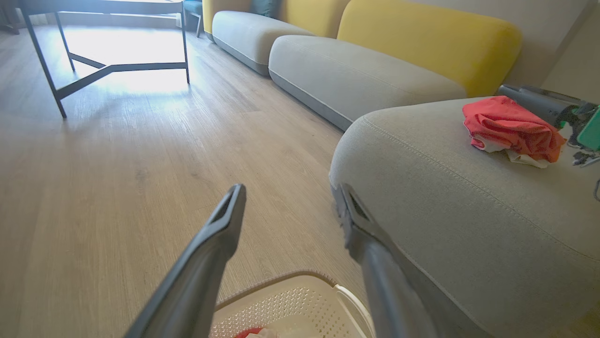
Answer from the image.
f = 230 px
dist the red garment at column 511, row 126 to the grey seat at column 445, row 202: 17.8 cm
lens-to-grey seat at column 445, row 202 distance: 43.6 cm
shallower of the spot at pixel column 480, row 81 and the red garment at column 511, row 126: the red garment at column 511, row 126
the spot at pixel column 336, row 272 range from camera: 59.1 cm
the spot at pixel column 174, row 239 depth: 59.6 cm
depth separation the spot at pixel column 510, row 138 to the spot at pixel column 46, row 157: 34.0 cm
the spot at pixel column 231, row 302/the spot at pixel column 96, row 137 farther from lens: the spot at pixel column 96, row 137
